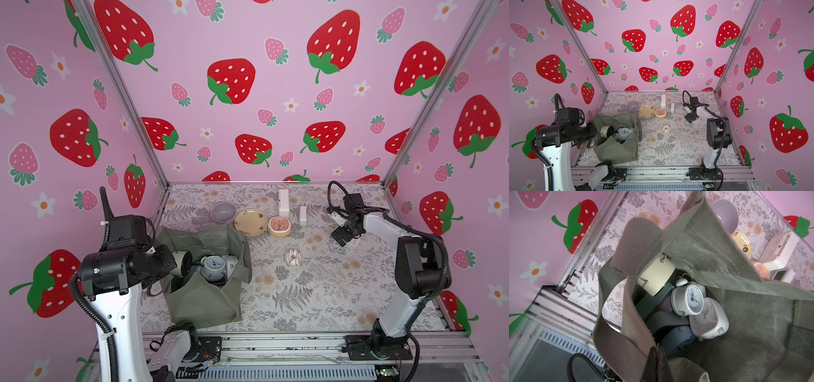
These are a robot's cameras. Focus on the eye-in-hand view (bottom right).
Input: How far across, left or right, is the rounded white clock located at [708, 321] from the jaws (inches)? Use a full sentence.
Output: With respect to the gripper tips, the lateral displacement of the rounded white clock located at [708, 321] is 4.7 inches to the right.
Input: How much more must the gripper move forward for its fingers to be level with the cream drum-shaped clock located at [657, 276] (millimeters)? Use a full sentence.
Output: To be level with the cream drum-shaped clock located at [657, 276], the gripper must still advance 136 millimeters.
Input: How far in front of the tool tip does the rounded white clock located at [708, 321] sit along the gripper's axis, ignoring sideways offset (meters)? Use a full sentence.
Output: For the fingertips to be even with the rounded white clock located at [708, 321], the arm must advance 0.131 meters.
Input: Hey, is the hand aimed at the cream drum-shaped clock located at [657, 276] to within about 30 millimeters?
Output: yes
